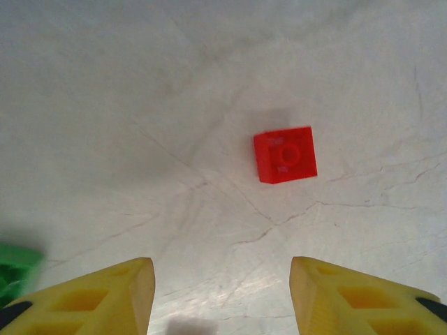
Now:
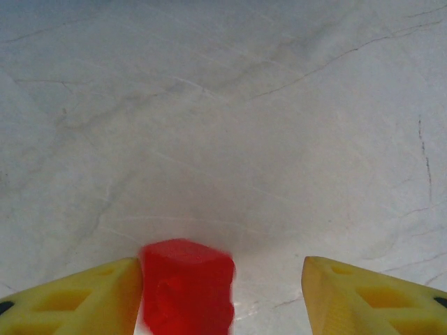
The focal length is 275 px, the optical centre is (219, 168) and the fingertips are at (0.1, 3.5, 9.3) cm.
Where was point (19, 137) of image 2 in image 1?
[178, 60]
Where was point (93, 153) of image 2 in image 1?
[221, 74]
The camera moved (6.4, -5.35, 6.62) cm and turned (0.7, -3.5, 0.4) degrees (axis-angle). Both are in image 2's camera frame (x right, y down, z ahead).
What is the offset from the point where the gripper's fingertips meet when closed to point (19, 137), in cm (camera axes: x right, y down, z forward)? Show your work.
Match in image 1: (178, 60)
Lens distortion: small
Corrected for the turn = (178, 60) rotated by (-0.7, 3.5, -0.4) degrees = (194, 65)
Shift in x = 194 - 19 = 175 px
Pixels from centre = 194 - 219 = -25 px
Depth = (focal length * move right - pixels from centre * move ahead) / shift = (275 * 6.4 - (-25) * 6.62) / 175 = (1760 - (-165.5)) / 175 = 1925.5 / 175 = 11.0 cm
Right of the camera = (x - centre x) * depth / focal length = (19 - 219) * 11.0 / 275 = -8.0 cm
Down from the camera = (y - centre y) * depth / focal length = (137 - 168) * 11.0 / 275 = -1.2 cm
From the fingertips = (right, down, depth) - fingertips = (-8.0, -1.2, 11.0) - (0.1, 3.5, 9.3) = (-8.1, -4.7, 1.7) cm
If I closed now, would that point be between the fingertips? no
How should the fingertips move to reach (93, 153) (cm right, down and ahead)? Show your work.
Match in image 1: (221, 74)
Lens distortion: small
Corrected for the turn = (221, 74) rotated by (-0.7, 3.5, -0.4) degrees = (237, 77)
Shift in x = 237 - 93 = 144 px
Pixels from centre = 237 - 219 = 18 px
Depth = (focal length * move right - pixels from centre * move ahead) / shift = (275 * 6.4 - 18 * 6.62) / 144 = (1760 - 119.16) / 144 = 1640.84 / 144 = 11.4 cm
Right of the camera = (x - centre x) * depth / focal length = (93 - 219) * 11.4 / 275 = -5.2 cm
Down from the camera = (y - centre y) * depth / focal length = (153 - 168) * 11.4 / 275 = -0.6 cm
From the fingertips = (right, down, depth) - fingertips = (-5.2, -0.6, 11.4) - (0.1, 3.5, 9.3) = (-5.3, -4.1, 2.1) cm
If I closed now, would that point be between the fingertips? no
